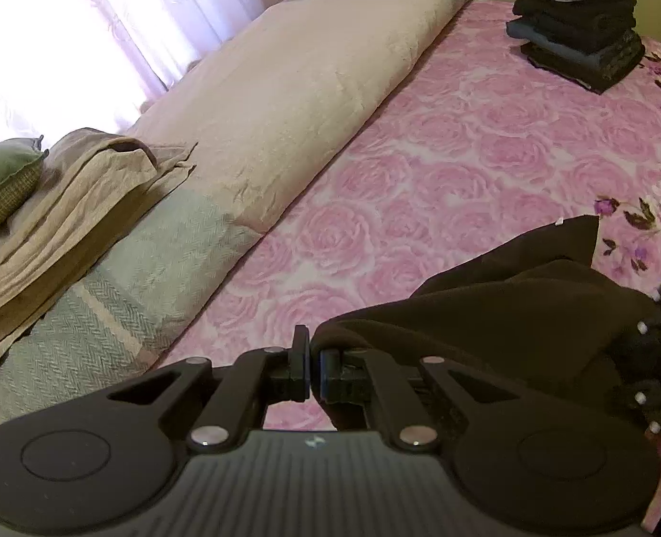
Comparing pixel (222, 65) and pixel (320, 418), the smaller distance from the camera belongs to pixel (320, 418).
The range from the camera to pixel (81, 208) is 0.491 meters.
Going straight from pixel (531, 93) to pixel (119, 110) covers 1.466 meters.
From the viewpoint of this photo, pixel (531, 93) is 0.598 meters away.
